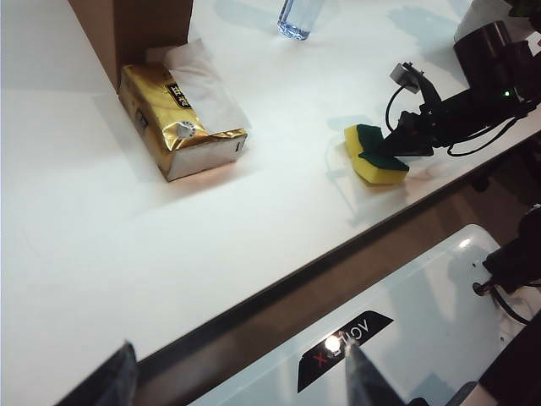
From the camera's perspective, if the gripper moves sideways to knock the tissue pack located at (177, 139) aside, is the gripper side farthest from the tissue pack its left or right?
A. left
B. right
B. right
If a hand at the photo's centre retreats from the brown cardboard box located at (121, 29), does it go left or right?
A. left
B. right
B. right
Would turning the camera right swing it away from or toward the brown cardboard box located at (121, 29)?
A. away from
B. toward
A. away from
